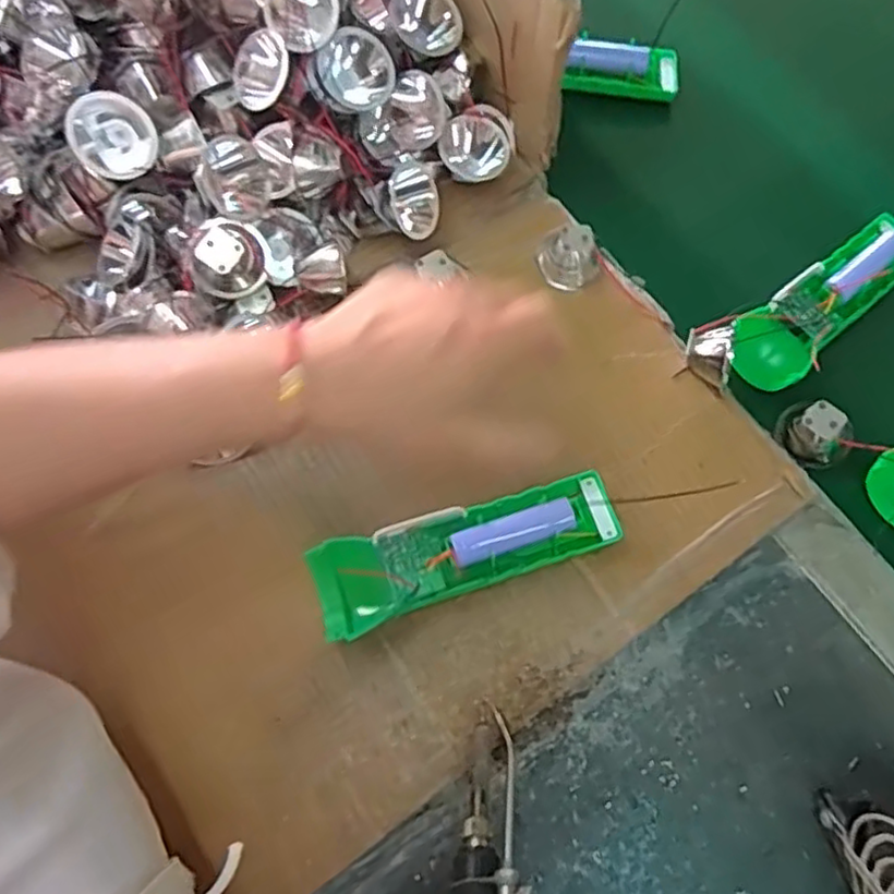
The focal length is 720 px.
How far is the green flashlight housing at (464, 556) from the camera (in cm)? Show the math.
Edge pixels: (317, 598), (605, 491)
True size ≈ 16.1 cm
Size in the image = sqrt((605 - 317)^2 + (598 - 491)^2) = 307 px
Distance = focal length * true size / size in the image = 720 * 16.1 / 307 = 37.8 cm
